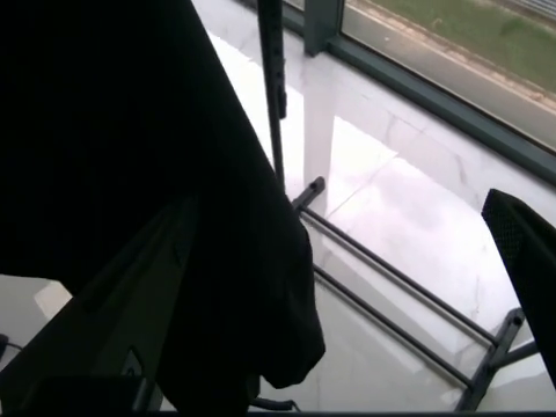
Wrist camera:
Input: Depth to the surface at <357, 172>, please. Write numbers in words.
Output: One hundred twenty-nine centimetres
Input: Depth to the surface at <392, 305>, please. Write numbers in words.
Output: One hundred five centimetres
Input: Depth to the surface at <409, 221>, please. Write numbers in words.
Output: One hundred seventeen centimetres
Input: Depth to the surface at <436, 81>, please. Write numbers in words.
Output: One hundred thirty-nine centimetres
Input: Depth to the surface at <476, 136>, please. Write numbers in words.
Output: One hundred thirty centimetres
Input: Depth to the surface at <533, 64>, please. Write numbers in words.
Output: One hundred ten centimetres
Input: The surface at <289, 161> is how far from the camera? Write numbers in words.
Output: One hundred thirty-three centimetres
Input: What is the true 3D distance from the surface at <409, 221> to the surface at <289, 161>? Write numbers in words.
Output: Forty-six centimetres
